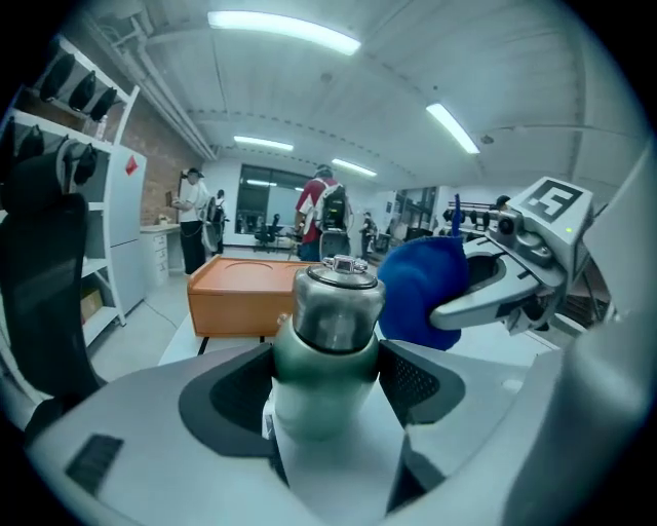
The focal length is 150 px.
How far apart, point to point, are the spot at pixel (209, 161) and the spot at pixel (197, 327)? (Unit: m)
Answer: 5.30 m
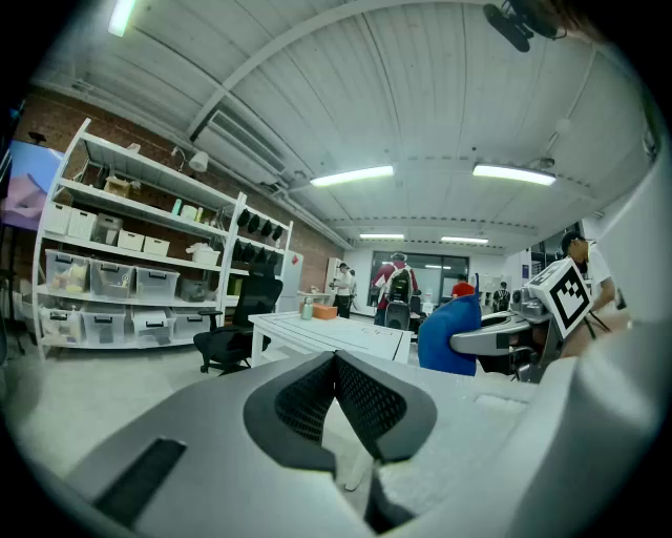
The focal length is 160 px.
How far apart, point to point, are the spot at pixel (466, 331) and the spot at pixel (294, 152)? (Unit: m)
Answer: 2.66 m
